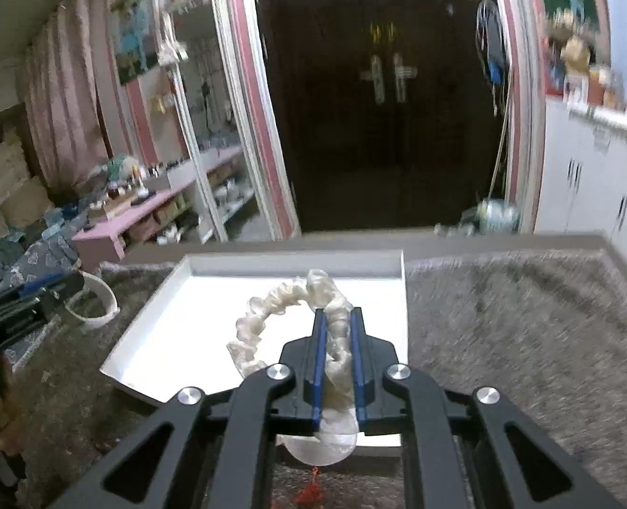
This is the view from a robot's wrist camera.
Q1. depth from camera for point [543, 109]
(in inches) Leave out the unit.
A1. 38.6

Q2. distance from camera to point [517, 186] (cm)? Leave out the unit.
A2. 140.9

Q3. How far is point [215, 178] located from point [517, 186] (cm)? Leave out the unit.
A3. 204.0

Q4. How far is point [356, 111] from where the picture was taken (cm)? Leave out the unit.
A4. 156.2

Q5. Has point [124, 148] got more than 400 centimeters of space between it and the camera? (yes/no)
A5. No

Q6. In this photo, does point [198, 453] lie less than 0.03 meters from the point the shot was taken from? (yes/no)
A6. No

